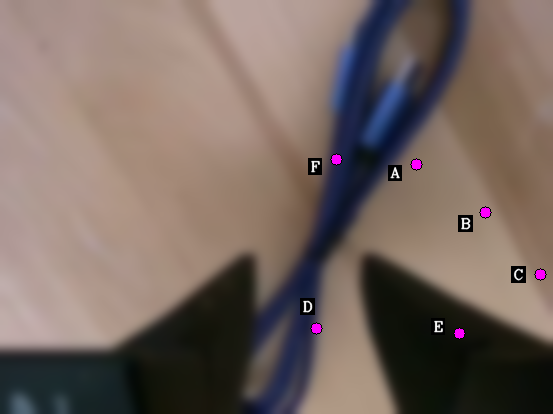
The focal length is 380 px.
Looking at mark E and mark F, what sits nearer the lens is mark E.
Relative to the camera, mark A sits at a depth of 0.112 meters.
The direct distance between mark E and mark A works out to 0.061 meters.
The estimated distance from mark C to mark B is 0.026 meters.
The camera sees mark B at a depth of 0.112 meters.
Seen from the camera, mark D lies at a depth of 0.129 meters.
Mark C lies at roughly 0.115 meters from the camera.
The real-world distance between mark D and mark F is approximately 0.059 meters.
